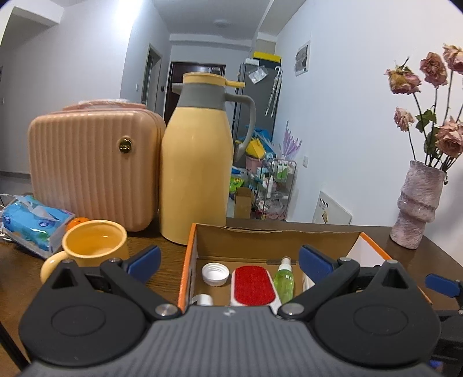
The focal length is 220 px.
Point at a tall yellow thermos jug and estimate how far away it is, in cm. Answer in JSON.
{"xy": [197, 174], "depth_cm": 36.6}
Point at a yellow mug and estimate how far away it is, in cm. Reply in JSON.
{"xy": [93, 246], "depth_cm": 28.0}
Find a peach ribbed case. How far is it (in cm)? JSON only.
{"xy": [93, 162], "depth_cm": 33.3}
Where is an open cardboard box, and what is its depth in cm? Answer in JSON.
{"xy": [202, 235], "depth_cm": 35.0}
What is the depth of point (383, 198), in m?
0.85
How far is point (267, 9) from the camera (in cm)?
215.7
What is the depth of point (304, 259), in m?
0.13
